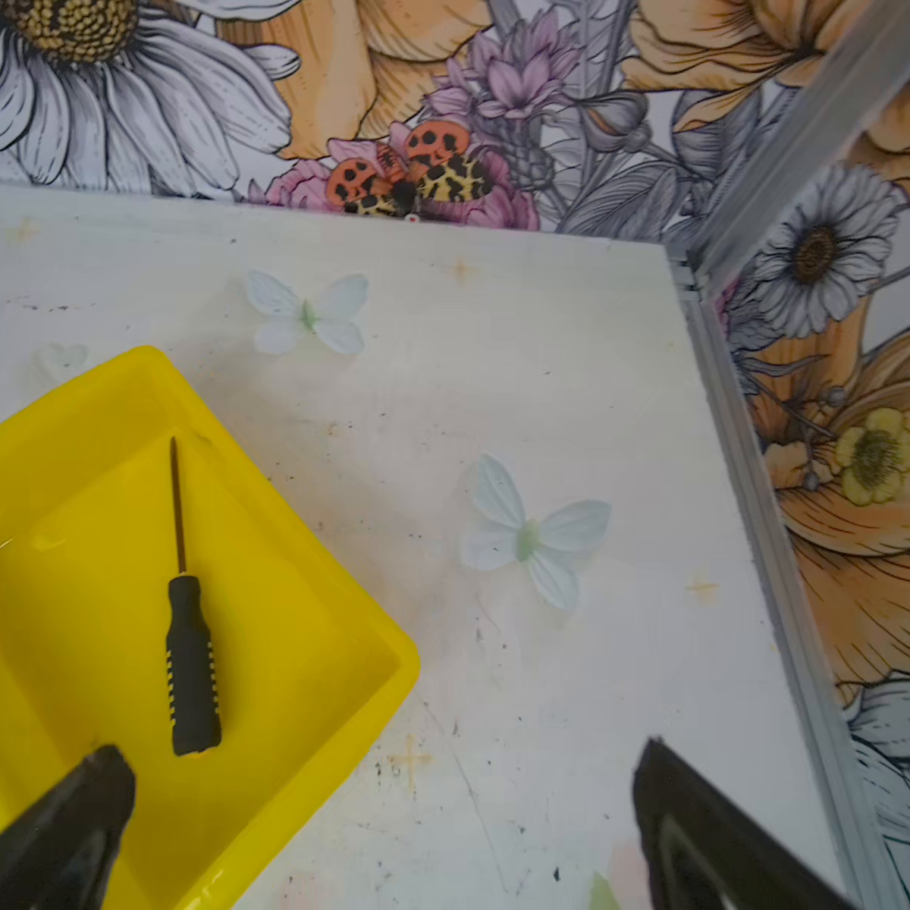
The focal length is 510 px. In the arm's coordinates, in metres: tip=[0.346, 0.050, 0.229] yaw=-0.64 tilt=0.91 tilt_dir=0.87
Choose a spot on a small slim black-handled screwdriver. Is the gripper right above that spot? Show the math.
Small slim black-handled screwdriver: pixel (189, 636)
Where the gripper would land: (352, 743)
Error right in the picture ≈ -0.089 m
Error up in the picture ≈ 0.050 m
Picture right, in the arm's axes = (cos(yaw), sin(yaw)) = (cos(-0.64), sin(-0.64)) = (0.802, -0.597)
Picture up, in the arm's axes = (-sin(yaw), cos(yaw)) = (0.597, 0.802)
Move = error right × picture right + error up × picture up = -0.089 × (0.802, -0.597) + 0.050 × (0.597, 0.802) = (-0.042, 0.093) m
Target = tip + move = (0.346, 0.050) + (-0.042, 0.093) = (0.304, 0.143) m
Distance to move = √((-0.042)² + 0.093²) = 0.102 m
Lined up (within 0.02 m)? 0.102 ≥ 0.02, so no
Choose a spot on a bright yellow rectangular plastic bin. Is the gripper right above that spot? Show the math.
Bright yellow rectangular plastic bin: pixel (11, 563)
Where the gripper would land: (352, 743)
Error right in the picture ≈ -0.208 m
Error up in the picture ≈ 0.093 m
Picture right, in the arm's axes = (cos(yaw), sin(yaw)) = (cos(-0.64), sin(-0.64)) = (0.802, -0.597)
Picture up, in the arm's axes = (-sin(yaw), cos(yaw)) = (0.597, 0.802)
Move = error right × picture right + error up × picture up = -0.208 × (0.802, -0.597) + 0.093 × (0.597, 0.802) = (-0.111, 0.199) m
Target = tip + move = (0.346, 0.050) + (-0.111, 0.199) = (0.235, 0.249) m
Distance to move = √((-0.111)² + 0.199²) = 0.228 m
Lined up (within 0.02 m)? 0.228 ≥ 0.02, so no
